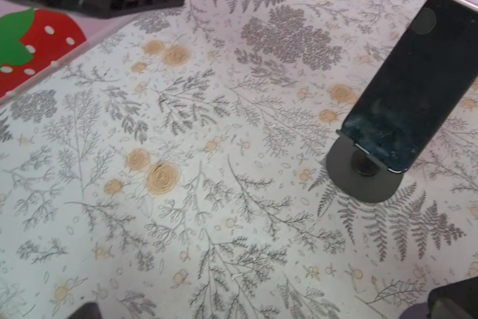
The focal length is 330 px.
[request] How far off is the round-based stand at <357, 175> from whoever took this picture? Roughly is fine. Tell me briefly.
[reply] 372 mm.
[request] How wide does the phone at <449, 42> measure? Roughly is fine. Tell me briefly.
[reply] Something like 70 mm.
